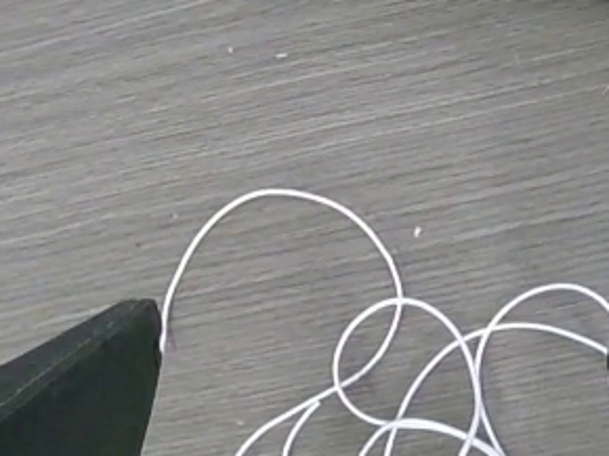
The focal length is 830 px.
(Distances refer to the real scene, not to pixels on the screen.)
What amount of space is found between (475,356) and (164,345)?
11.2cm

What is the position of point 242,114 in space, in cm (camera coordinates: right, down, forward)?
(-2.3, -4.4, 32.3)

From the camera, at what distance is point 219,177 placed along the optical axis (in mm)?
318

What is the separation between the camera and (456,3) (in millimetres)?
313

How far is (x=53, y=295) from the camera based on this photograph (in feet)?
1.058

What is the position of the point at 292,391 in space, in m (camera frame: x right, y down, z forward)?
(-0.004, 0.057, 0.288)

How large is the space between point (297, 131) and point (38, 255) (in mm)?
111

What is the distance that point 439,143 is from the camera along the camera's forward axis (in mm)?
299

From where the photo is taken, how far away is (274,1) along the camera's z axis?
0.333 m

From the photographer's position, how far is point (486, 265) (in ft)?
0.926

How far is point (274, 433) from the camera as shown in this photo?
286mm

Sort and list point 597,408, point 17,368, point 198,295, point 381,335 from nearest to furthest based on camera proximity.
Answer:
point 17,368 → point 597,408 → point 381,335 → point 198,295

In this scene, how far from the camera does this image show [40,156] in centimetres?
34.1

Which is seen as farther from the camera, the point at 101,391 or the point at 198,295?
the point at 198,295

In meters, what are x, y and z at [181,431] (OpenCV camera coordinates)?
(-0.043, 0.072, 0.295)

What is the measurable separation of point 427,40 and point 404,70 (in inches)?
0.58

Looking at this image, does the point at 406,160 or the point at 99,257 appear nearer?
the point at 406,160

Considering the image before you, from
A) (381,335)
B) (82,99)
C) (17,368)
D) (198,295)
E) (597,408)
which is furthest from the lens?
(82,99)

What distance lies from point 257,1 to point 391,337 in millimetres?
147

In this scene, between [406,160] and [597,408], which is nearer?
[597,408]

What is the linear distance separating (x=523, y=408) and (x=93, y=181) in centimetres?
18.5

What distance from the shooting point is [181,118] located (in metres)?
0.330
